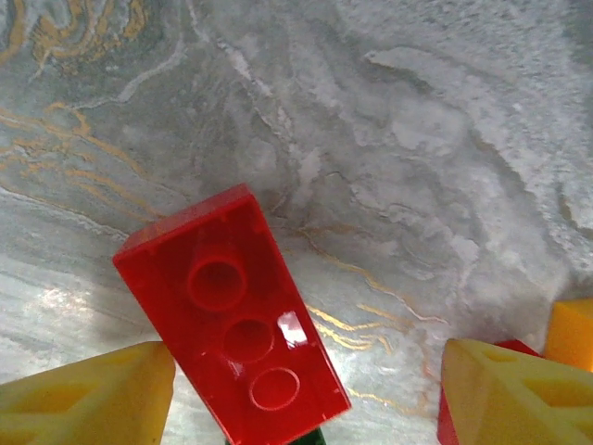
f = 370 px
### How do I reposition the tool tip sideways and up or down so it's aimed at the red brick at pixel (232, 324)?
left 17 mm, then up 14 mm

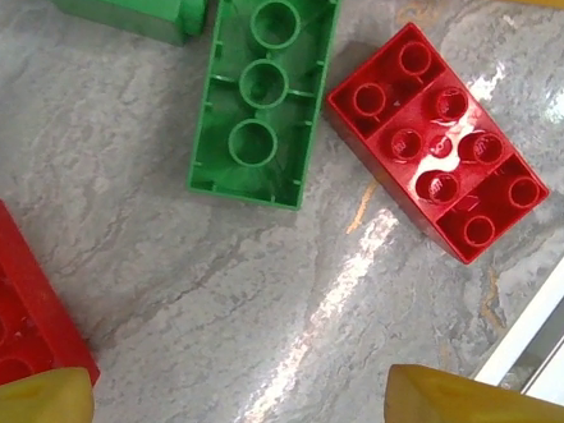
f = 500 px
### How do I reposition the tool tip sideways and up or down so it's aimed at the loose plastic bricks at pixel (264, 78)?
right 7 mm, then up 43 mm

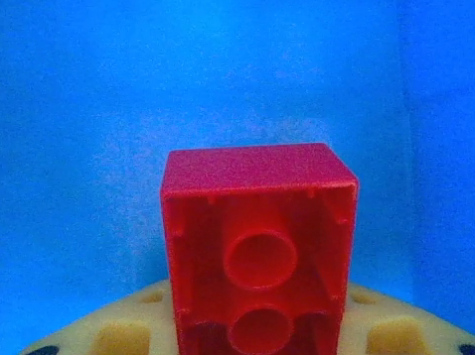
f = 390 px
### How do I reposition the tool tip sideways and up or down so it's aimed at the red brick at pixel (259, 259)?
right 1 mm, then up 27 mm

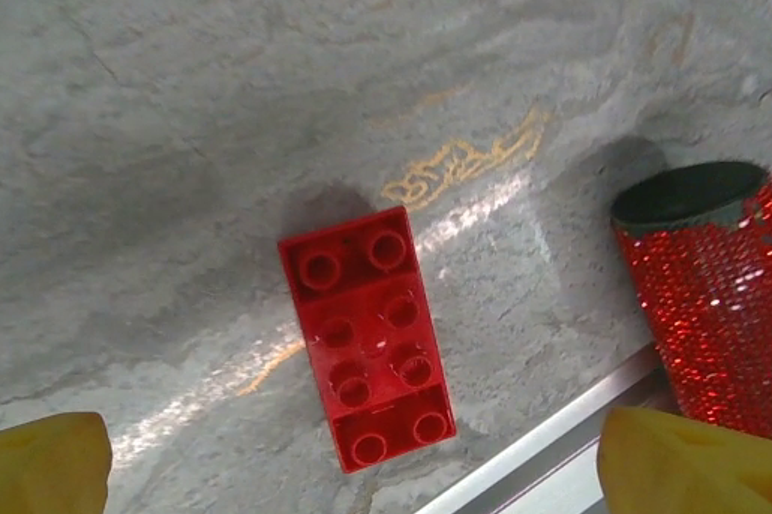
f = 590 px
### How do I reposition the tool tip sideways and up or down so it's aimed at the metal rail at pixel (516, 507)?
right 53 mm, then down 90 mm

